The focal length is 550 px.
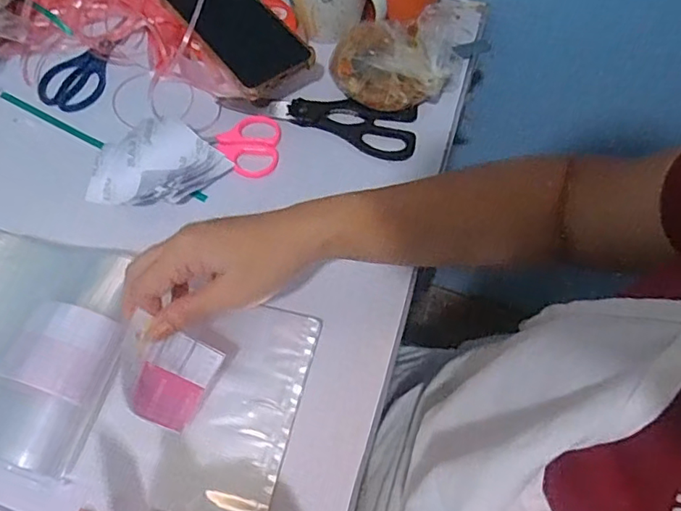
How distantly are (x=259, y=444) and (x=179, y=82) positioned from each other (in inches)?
13.93

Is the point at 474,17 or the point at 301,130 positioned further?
the point at 474,17

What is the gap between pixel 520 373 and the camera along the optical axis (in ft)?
1.04

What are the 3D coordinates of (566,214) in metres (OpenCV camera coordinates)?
(0.139, -0.026, 0.354)

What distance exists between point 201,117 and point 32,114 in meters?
0.16

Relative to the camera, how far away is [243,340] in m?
0.43

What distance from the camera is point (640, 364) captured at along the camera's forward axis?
0.25 m

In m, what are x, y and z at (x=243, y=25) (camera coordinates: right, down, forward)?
(-0.094, -0.221, 0.511)

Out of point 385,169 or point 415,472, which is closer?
point 415,472

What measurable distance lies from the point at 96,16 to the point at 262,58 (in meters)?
0.21

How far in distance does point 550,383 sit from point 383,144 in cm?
29.2

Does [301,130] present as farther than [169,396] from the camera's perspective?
Yes

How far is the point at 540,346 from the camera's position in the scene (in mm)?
319

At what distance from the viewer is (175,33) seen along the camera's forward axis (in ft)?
1.82

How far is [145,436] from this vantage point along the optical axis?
1.270 feet

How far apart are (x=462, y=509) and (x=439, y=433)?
0.283ft

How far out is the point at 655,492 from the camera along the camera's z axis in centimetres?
24.0

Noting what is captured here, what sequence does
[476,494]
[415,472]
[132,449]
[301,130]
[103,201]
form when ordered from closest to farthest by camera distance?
[476,494], [415,472], [132,449], [103,201], [301,130]

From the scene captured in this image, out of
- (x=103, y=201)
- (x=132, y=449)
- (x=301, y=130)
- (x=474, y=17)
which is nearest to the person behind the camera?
(x=132, y=449)

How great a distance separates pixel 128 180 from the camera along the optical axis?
19.01 inches

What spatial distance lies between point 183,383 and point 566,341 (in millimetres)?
238

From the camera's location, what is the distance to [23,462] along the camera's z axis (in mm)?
355

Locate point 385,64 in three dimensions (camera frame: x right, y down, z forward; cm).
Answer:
(4.1, -17.6, 50.1)
